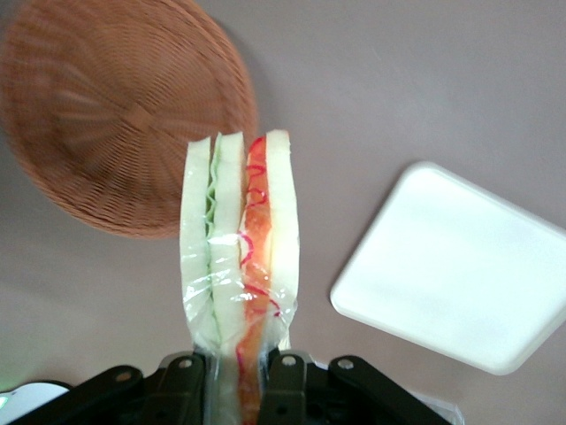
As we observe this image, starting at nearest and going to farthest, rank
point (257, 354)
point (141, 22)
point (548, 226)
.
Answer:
point (257, 354) → point (141, 22) → point (548, 226)

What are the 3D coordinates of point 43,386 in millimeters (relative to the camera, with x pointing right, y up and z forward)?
(-426, -299, 602)

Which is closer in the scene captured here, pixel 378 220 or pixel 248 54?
pixel 248 54

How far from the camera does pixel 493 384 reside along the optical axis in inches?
24.65

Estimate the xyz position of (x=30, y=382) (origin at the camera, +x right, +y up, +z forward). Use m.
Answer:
(-0.455, -0.296, 0.611)

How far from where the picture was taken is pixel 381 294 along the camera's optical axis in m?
0.55

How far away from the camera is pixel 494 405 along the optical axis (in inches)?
25.45

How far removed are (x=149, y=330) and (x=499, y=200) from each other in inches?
22.94

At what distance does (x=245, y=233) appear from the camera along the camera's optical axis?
0.14 m

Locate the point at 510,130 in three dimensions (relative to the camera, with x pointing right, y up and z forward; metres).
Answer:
(0.300, 0.115, 0.453)

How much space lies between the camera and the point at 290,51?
1.360 feet

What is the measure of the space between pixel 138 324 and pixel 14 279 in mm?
199

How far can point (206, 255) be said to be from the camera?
0.14 meters

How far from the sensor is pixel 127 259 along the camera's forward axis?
0.52m

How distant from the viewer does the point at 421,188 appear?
480 mm

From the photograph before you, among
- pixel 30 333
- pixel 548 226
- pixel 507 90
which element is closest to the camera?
pixel 507 90

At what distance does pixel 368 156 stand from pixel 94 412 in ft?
1.40

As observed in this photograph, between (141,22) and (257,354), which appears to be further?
(141,22)

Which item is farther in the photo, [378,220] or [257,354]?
[378,220]

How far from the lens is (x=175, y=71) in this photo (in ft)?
1.34

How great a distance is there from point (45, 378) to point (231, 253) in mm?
683

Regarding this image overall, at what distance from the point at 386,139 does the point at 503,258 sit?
270mm
